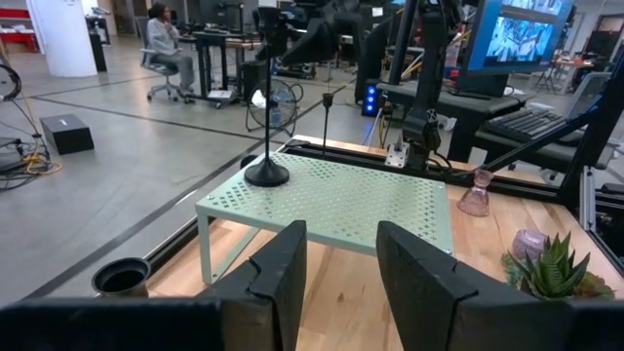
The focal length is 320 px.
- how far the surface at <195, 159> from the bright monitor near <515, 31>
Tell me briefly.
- My estimate is 2.47 m.
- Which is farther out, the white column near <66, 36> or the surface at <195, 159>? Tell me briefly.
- The white column near <66, 36>, I'd say.
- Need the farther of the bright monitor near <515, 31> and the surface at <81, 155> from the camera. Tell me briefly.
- Probably the surface at <81, 155>.
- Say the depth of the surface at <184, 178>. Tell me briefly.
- Maybe 2.46 m.
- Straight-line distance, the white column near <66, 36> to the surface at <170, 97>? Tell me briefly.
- That's roughly 1.71 m.
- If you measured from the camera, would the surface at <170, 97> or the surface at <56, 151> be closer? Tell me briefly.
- I'd say the surface at <56, 151>.
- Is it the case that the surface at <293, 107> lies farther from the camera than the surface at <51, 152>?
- Yes.
